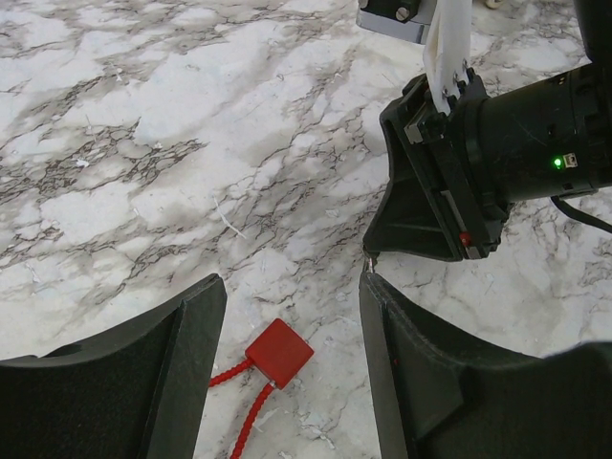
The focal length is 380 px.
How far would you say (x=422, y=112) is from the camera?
0.580 feet

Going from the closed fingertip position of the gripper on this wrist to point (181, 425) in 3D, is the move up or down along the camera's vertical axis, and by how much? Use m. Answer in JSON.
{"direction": "down", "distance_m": 0.031}

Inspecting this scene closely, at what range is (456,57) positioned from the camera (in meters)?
0.181

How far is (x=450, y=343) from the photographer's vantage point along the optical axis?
7.8cm

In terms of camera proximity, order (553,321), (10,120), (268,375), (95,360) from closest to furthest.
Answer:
(95,360) < (268,375) < (10,120) < (553,321)

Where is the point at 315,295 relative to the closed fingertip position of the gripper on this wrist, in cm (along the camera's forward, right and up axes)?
(12.3, 1.1, -2.6)

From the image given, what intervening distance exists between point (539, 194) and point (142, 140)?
27.4 centimetres

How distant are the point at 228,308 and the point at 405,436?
19.0cm

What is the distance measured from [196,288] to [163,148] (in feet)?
0.682

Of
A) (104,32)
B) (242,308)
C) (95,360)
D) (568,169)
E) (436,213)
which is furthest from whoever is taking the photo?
(104,32)

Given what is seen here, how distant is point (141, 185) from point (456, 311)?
25.9 cm

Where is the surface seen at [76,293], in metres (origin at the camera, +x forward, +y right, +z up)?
(0.241, -0.151, -0.038)

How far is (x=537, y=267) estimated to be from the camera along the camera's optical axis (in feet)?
1.056

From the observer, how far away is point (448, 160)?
0.179m

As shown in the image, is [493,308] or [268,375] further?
[493,308]

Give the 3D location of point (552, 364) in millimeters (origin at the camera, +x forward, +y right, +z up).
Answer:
(39, 25, -14)

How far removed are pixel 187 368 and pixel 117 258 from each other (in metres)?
0.183

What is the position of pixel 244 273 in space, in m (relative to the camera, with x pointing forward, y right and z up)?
(0.268, -0.047, -0.027)

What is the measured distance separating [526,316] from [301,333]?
0.608 feet

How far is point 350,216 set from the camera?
30.4 cm

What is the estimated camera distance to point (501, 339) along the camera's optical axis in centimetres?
28.8

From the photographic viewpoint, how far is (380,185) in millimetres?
322

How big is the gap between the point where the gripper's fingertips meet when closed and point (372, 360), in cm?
4.5

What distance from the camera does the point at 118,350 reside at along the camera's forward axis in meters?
0.073

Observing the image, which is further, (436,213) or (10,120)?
(10,120)

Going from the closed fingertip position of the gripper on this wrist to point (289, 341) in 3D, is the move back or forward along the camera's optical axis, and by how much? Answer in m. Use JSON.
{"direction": "forward", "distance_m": 0.088}

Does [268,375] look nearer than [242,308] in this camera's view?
Yes
